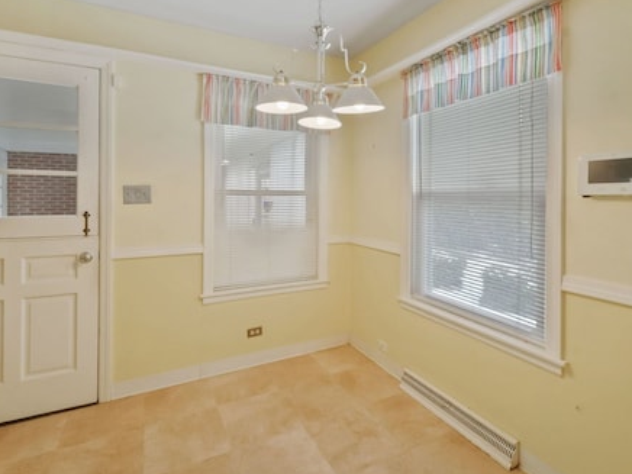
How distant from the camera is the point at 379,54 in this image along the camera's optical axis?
2.90 m

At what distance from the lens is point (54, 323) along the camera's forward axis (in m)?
2.42

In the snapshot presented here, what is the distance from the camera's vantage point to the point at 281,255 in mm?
3158

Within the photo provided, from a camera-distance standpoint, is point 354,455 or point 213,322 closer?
point 354,455

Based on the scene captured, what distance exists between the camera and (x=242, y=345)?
9.98 feet

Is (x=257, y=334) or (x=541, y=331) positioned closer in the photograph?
(x=541, y=331)

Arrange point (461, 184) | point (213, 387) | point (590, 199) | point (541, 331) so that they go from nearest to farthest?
point (590, 199), point (541, 331), point (461, 184), point (213, 387)

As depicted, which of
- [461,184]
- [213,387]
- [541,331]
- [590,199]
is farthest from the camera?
[213,387]

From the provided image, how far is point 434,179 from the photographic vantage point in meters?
2.52

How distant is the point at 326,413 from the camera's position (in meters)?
2.46

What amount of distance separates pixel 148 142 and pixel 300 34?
56.5 inches

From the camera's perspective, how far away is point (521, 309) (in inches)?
79.3

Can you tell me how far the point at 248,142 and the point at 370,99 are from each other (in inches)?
62.8

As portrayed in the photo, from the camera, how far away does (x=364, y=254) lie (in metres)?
3.27

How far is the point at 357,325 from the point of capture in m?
3.40

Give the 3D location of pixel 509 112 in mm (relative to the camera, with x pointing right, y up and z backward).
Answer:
(1091, 711, -1969)

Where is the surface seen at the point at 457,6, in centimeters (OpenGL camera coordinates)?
(90, 147, -216)

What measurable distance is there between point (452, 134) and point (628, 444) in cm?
178

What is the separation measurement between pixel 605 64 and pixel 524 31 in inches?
17.7

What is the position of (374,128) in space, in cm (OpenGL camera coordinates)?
(50, 95, -302)

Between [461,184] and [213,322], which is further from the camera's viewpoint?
[213,322]

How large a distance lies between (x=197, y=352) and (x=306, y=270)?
1.10 m

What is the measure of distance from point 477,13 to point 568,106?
2.73ft
